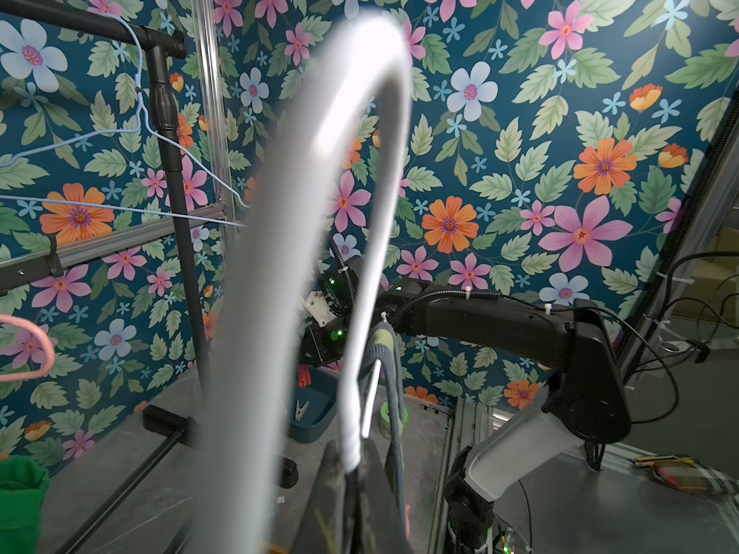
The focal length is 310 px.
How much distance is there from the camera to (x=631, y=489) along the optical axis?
67.6 cm

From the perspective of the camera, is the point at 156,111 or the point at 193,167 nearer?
the point at 156,111

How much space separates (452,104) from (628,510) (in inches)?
32.81

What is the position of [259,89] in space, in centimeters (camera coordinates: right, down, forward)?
(-26.8, -42.5, 73.9)

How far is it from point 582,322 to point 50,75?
84.1 centimetres

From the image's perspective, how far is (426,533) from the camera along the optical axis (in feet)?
1.848

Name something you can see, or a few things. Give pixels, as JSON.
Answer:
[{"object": "white hanger", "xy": [282, 249]}, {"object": "pink hanger", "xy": [2, 319]}]

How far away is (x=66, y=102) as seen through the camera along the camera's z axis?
20.07 inches

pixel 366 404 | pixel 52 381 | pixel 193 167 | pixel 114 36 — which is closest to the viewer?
pixel 366 404

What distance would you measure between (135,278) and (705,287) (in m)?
1.144

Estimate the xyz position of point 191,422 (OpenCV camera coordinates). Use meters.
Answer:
(-0.394, 0.301, 0.663)

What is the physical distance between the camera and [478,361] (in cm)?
80.5

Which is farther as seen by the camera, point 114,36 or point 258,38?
point 258,38

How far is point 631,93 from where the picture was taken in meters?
0.521

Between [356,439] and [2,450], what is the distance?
2.744 feet

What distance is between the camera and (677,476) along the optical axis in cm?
67.4

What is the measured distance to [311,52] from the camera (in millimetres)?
669

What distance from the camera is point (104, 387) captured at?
66.8 cm
